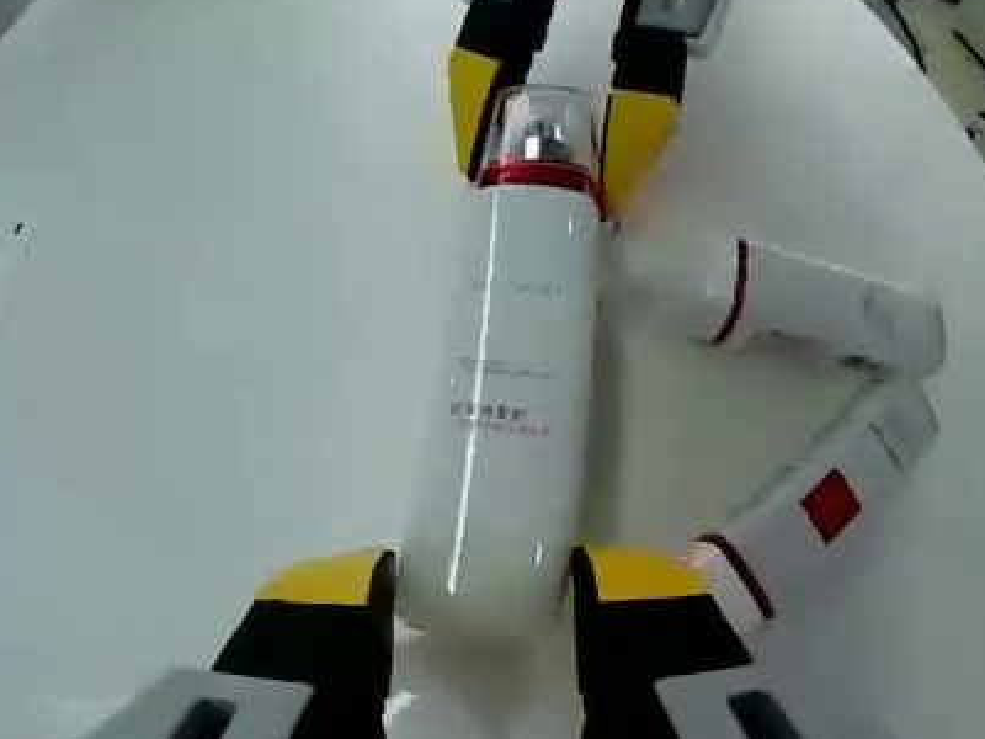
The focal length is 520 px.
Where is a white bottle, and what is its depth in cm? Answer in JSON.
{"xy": [491, 528], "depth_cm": 10.4}
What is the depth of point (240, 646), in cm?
6.5
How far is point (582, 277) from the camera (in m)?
0.133
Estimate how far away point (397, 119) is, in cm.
22.4
